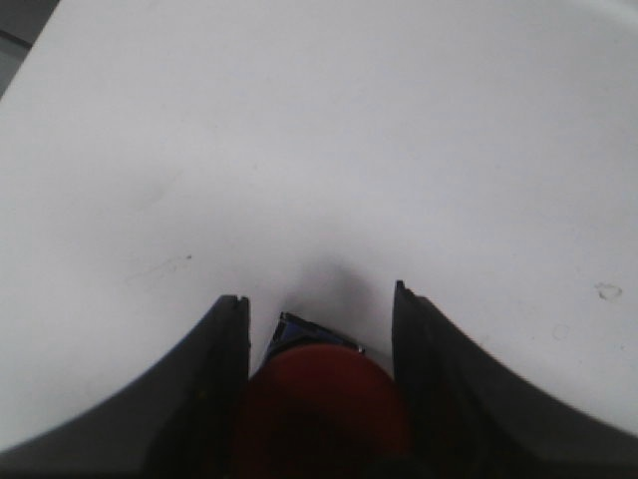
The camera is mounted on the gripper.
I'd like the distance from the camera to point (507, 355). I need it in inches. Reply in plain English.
6.9 inches, roughly.
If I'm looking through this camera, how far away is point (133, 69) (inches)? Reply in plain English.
Looks like 7.4 inches.
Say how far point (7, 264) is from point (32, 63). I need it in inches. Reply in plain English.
approx 3.0 inches
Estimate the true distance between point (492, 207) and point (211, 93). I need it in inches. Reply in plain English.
Roughly 4.5 inches in a straight line.
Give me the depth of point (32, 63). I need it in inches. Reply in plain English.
The depth is 7.4 inches.
